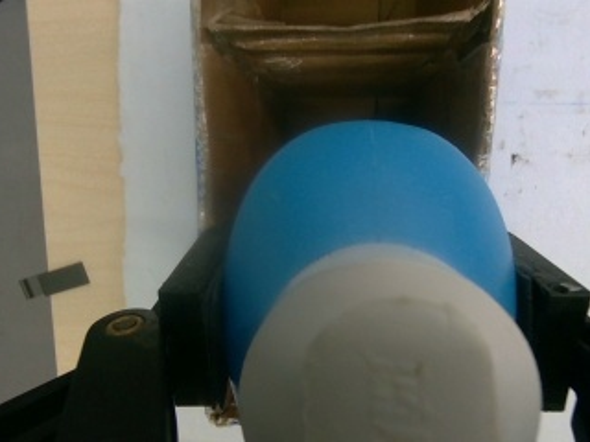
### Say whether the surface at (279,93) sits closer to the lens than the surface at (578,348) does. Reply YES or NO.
NO.

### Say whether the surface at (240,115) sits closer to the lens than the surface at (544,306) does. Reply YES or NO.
NO.

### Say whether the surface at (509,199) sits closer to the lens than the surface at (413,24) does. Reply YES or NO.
NO.

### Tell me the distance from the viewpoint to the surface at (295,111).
From the viewpoint of this photo, the surface at (295,111) is 298 mm away.

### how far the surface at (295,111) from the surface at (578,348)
In the real scene, the surface at (295,111) and the surface at (578,348) are separated by 255 mm, point to point.

